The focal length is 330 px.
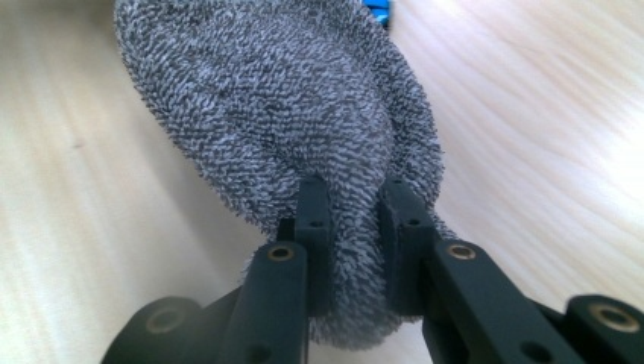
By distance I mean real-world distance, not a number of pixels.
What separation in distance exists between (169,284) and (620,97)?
0.904 feet

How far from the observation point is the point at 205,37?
102 millimetres

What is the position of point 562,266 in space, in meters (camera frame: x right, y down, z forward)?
(0.118, 0.041, 0.160)

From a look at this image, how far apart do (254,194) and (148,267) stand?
0.096m

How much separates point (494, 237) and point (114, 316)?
18.2cm

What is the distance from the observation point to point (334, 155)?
9.2cm

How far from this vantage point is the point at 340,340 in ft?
0.271

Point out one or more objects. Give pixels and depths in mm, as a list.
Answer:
- grey terry cloth (280, 106): 96 mm

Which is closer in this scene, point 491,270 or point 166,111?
point 491,270

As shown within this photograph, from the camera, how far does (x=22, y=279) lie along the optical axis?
15.0 cm

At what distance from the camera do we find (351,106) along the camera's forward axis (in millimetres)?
99

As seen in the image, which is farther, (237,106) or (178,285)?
(178,285)

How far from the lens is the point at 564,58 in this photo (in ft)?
0.693

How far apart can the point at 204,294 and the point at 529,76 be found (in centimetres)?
22.4

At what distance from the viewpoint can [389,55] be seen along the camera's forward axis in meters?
0.136

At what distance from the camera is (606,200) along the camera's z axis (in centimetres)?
17.4

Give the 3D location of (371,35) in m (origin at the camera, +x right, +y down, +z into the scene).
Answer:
(0.021, -0.061, 0.137)

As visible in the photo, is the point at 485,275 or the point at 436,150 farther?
the point at 436,150
